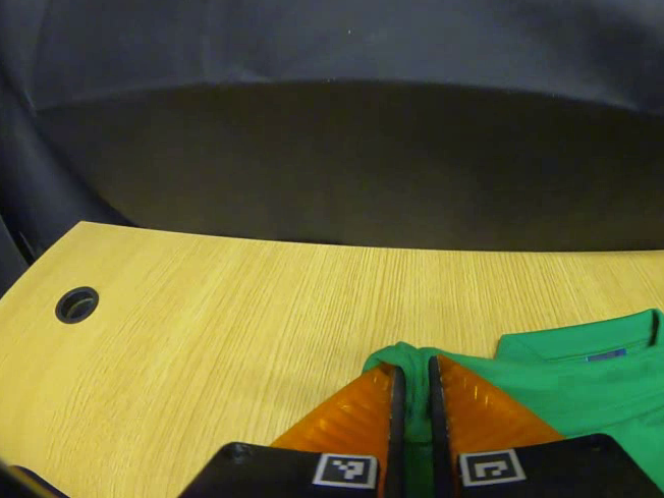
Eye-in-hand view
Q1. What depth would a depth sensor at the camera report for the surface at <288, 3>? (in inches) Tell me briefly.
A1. The surface at <288, 3> appears at a camera distance of 5.6 inches.

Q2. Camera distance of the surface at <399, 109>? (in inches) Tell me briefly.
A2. The surface at <399, 109> is at a depth of 7.2 inches.

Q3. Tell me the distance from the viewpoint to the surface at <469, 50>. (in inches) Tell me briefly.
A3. From where the picture was taken, the surface at <469, 50> is about 5.6 inches away.

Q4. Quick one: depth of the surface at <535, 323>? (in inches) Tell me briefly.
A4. The surface at <535, 323> is at a depth of 8.4 inches.

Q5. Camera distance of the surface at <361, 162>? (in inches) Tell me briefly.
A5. The depth of the surface at <361, 162> is 8.7 inches.

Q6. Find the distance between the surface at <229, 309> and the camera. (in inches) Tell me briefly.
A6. The z-distance from the camera to the surface at <229, 309> is 11.0 inches.

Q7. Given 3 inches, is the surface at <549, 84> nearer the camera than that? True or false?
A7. false

